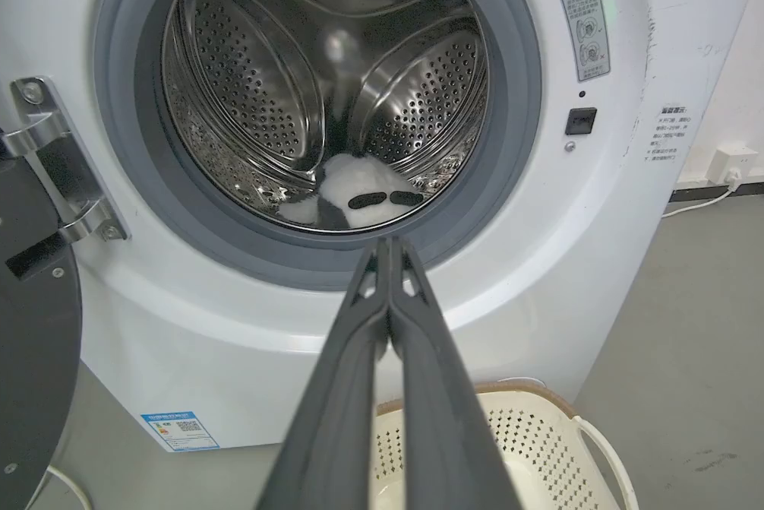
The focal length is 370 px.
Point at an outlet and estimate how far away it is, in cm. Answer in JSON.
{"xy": [734, 157], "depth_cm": 90.5}
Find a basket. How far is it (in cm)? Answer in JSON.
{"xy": [538, 427], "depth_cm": 47.6}
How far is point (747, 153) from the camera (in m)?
0.902
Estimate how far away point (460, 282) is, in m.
0.394
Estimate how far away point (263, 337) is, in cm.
40.9
